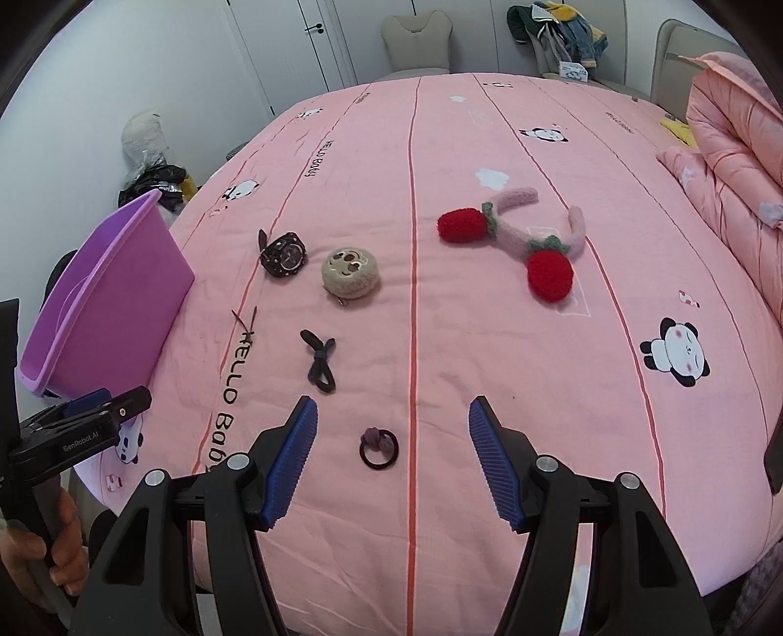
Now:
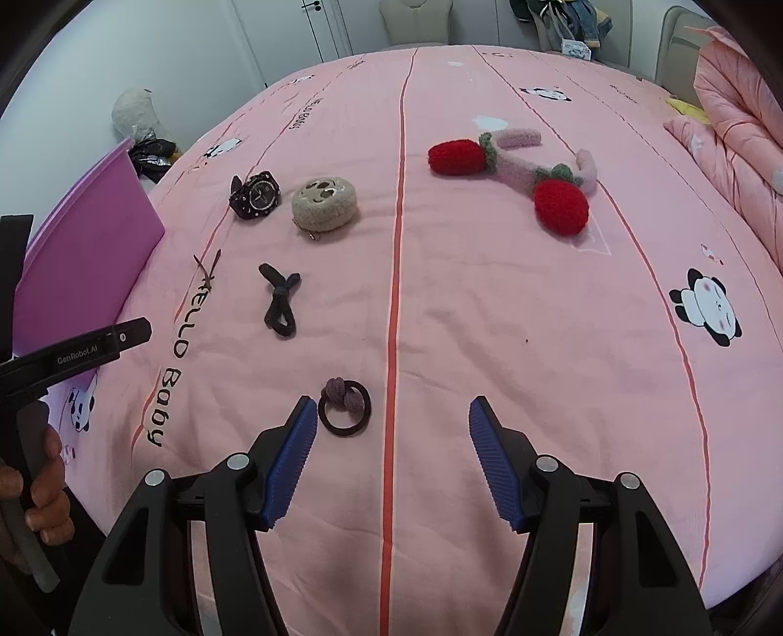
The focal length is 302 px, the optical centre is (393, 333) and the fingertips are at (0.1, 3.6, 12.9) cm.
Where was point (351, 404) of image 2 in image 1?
[384, 447]
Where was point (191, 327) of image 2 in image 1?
[237, 377]
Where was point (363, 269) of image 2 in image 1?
[387, 336]
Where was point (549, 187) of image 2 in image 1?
[540, 259]
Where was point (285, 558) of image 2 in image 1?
[334, 560]
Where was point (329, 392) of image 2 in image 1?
[367, 438]
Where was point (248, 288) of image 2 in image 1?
[289, 347]
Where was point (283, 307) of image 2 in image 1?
[323, 368]
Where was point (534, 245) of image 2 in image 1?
[525, 313]
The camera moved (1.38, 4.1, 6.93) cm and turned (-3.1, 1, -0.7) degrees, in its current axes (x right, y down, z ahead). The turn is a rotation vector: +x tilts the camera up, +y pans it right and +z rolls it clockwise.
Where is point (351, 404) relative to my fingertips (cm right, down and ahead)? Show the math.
Match in image 1: (384, 447)
Lens distortion: small
Without the rotation = (384, 447) rotated by (3.1, -1, 0.7) degrees = (378, 429)
Shift in x = 378 - 351 = 27 px
Pixels from centre = 378 - 393 = -15 px
Depth = (focal length * move right - pixels from centre * move ahead) / shift = (302 * 1.38 - (-15) * 6.93) / 27 = (416.76 - (-103.95)) / 27 = 520.71 / 27 = 19.3 cm
Right of the camera = (x - centre x) * depth / focal length = (351 - 393) * 19.3 / 302 = -2.7 cm
Down from the camera = (y - centre y) * depth / focal length = (404 - 333) * 19.3 / 302 = 4.5 cm
From the fingertips = (right, down, depth) - fingertips = (-2.7, 4.5, 19.3) - (0.1, 3.6, 12.9) = (-2.8, 0.9, 6.4) cm
Between the fingers? no
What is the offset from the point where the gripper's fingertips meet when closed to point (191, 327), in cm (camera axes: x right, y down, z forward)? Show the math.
Match in image 1: (237, 377)
Lens distortion: too large to triangulate
Depth: about 26.4 cm
Right of the camera: about -21.2 cm
Down from the camera: about -0.7 cm
From the fingertips = (right, down, depth) - fingertips = (-21.2, -0.7, 26.4) - (0.1, 3.6, 12.9) = (-21.3, -4.3, 13.5) cm
Between the fingers? no
